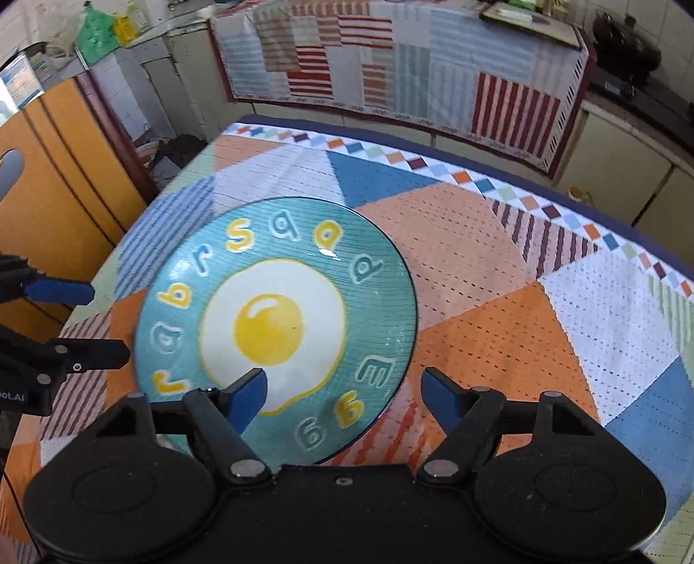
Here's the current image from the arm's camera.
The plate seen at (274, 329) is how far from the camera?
22.2 centimetres.
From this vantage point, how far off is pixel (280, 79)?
111.4 centimetres.
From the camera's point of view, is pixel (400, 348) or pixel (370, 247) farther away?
Pixel (370, 247).
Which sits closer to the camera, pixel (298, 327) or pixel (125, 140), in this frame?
Pixel (298, 327).
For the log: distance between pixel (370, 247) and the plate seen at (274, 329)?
8.8 centimetres.
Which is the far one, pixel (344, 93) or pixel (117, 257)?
Pixel (344, 93).
